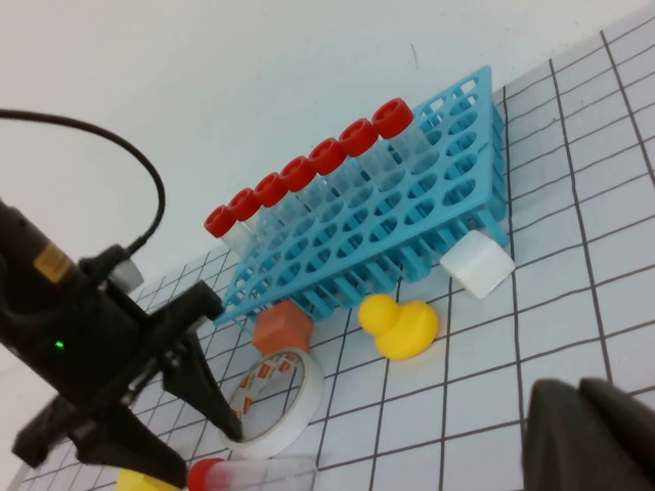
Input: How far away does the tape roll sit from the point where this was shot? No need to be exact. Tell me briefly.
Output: The depth is 42 cm.
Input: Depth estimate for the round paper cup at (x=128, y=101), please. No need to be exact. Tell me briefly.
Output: I can't spot any round paper cup.
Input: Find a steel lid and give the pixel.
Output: This photo doesn't show any steel lid.
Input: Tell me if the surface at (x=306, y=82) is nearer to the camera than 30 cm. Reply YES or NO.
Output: NO
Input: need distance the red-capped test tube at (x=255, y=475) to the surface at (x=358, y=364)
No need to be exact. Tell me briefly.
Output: Approximately 10 cm.
